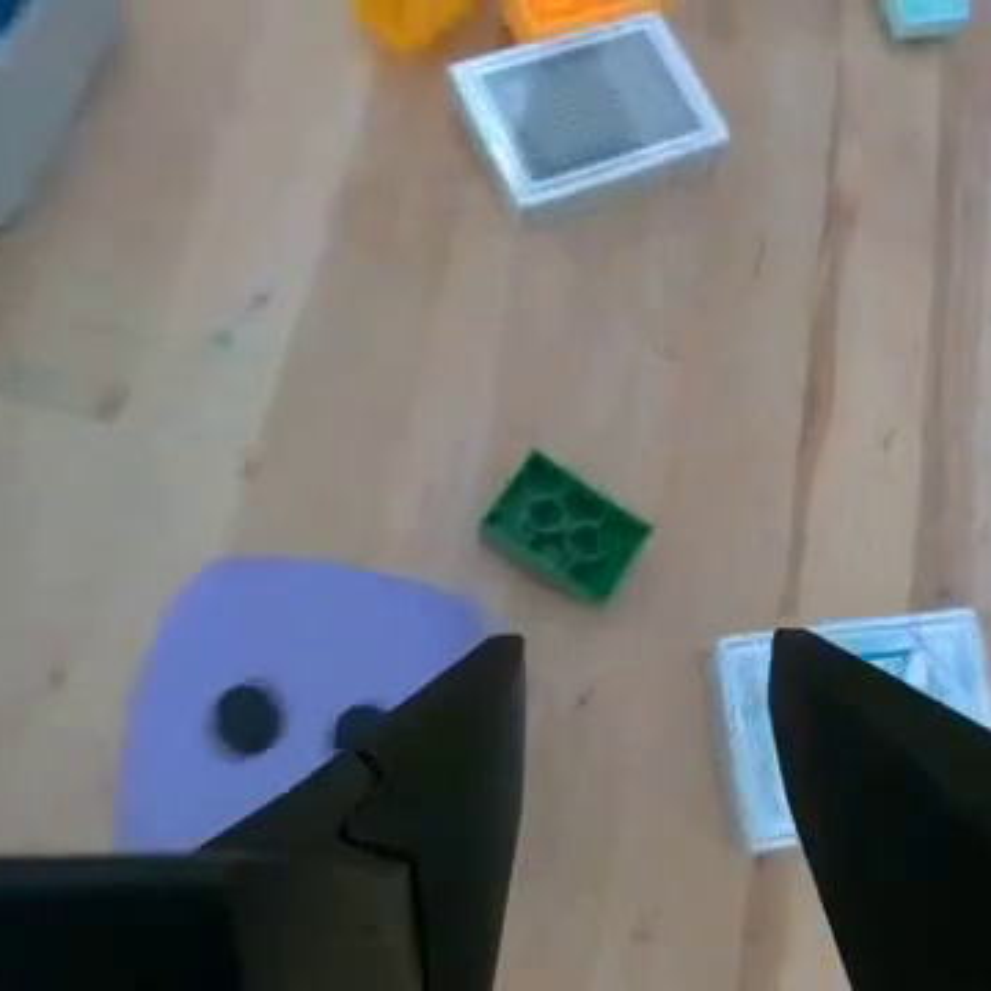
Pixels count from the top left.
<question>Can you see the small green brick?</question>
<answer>Yes</answer>
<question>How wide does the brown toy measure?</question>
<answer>No brown toy in view</answer>
